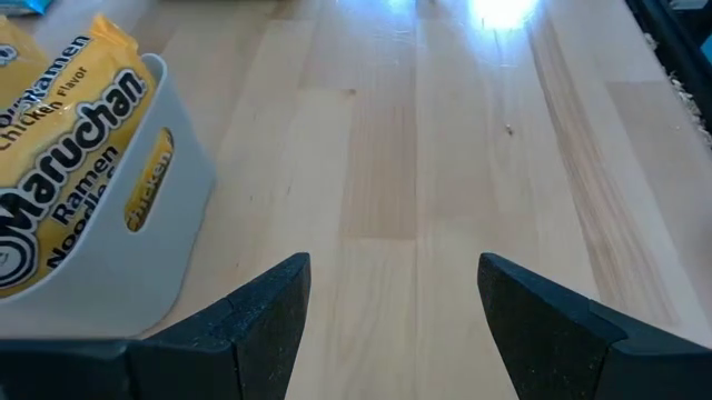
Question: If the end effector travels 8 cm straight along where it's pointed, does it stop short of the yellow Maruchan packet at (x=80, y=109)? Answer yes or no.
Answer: No.

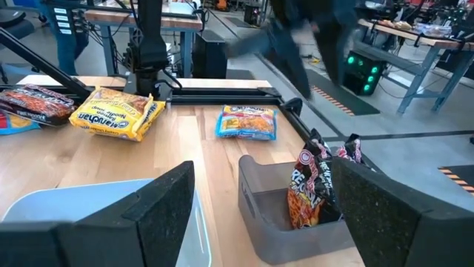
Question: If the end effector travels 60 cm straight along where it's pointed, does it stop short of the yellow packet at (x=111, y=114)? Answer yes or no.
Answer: No.

